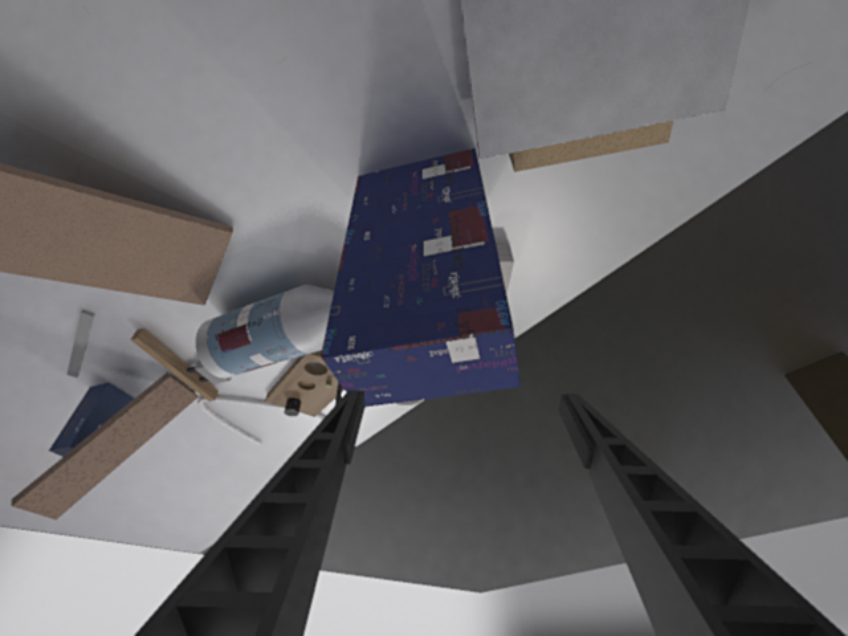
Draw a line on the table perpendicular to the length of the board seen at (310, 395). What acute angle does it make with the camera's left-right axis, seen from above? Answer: approximately 38°
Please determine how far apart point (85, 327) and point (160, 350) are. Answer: approximately 7.8 cm
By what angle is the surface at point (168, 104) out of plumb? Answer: approximately 90°
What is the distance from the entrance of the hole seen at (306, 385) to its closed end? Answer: approximately 0.6 cm
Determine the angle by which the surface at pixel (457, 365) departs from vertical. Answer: approximately 90°
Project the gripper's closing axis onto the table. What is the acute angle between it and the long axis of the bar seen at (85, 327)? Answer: approximately 52°
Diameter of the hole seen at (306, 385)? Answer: approximately 2.3 cm
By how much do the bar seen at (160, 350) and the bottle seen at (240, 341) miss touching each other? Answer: approximately 9.5 cm
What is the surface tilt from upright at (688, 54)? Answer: approximately 80°
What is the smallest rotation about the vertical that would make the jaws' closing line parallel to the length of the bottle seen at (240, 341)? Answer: approximately 23°
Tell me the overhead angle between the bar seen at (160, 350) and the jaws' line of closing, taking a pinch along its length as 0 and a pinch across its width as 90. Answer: approximately 75°
